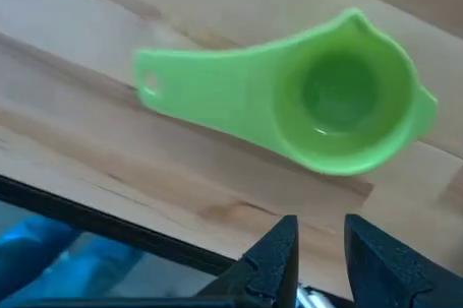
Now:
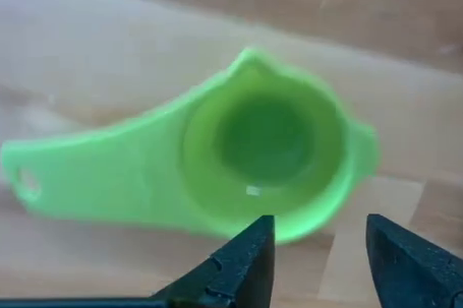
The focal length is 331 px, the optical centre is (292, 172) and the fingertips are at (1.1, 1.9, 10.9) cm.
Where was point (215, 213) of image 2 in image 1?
[290, 141]
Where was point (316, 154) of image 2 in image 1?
[378, 111]
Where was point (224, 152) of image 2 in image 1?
[304, 92]
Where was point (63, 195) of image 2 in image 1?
[178, 97]
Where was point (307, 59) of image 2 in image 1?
[393, 26]
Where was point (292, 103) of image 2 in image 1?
[373, 62]
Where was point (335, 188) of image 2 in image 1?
[385, 144]
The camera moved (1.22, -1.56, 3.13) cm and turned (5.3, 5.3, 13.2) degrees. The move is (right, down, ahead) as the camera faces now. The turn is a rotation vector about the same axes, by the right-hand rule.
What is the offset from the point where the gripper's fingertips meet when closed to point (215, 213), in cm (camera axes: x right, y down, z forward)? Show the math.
Match in image 1: (290, 141)
Lens distortion: small
With the camera's turn undone = (290, 141) rotated by (-5.3, -5.3, -13.2) degrees = (256, 176)
Shift in x = 256 − 215 = 41 px
Pixels from centre = 256 − 292 = -36 px
Depth = (focal length × move right − pixels from centre × move ahead) ÷ shift = (331 × 1.22 − (-36) × 3.13) ÷ 41 = (403.82 − (-112.68)) ÷ 41 = 516.5 ÷ 41 = 12.6 cm
Right of the camera = (x − centre x) × depth ÷ focal length = (215 − 292) × 12.6 ÷ 331 = -2.9 cm
Down from the camera = (y − centre y) × depth ÷ focal length = (213 − 172) × 12.6 ÷ 331 = 1.6 cm
Offset = (right, down, depth) − fingertips = (-2.9, 1.6, 12.6) − (1.1, 1.9, 10.9) = (-4.0, -0.3, 1.7) cm
Between the fingers? no
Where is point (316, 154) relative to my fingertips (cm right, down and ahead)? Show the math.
Match in image 1: (378, 111)
Lens distortion: small
With the camera's turn undone = (378, 111) rotated by (-5.3, -5.3, -13.2) degrees = (333, 129)
Shift in y = 129 − 154 = -25 px
Pixels from centre = 129 − 172 = -43 px
Depth = (focal length × move down − pixels from centre × move ahead) ÷ shift = (331 × (-1.56) − (-43) × 3.13) ÷ (-25) = (-516.36 − (-134.59)) ÷ (-25) = -381.77 ÷ (-25) = 15.3 cm
Right of the camera = (x − centre x) × depth ÷ focal length = (316 − 292) × 15.3 ÷ 331 = 1.1 cm
Down from the camera = (y − centre y) × depth ÷ focal length = (154 − 172) × 15.3 ÷ 331 = -0.8 cm
Offset = (right, down, depth) − fingertips = (1.1, -0.8, 15.3) − (1.1, 1.9, 10.9) = (0.0, -2.7, 4.4) cm
Between the fingers? no
